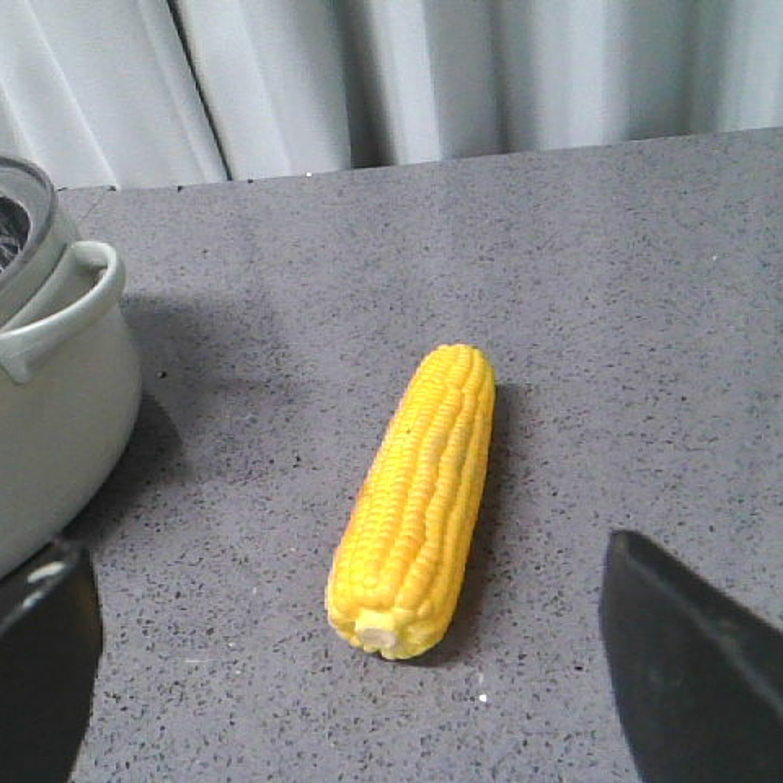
Tell me if the corn would slide into a 8.3 centimeters opening without touching the sides. Answer yes or no.
Yes.
